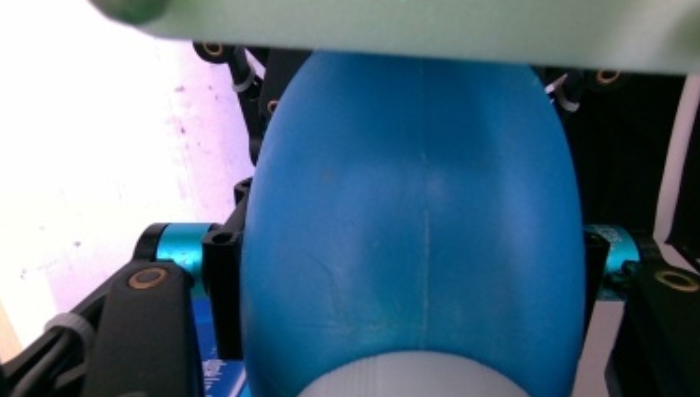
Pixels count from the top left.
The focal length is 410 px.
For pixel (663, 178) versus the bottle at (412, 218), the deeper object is pixel (663, 178).
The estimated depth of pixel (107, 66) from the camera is 12 in.
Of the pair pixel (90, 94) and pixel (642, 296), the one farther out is pixel (90, 94).
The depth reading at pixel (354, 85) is 3 in.
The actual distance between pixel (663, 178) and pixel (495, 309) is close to 17 in.
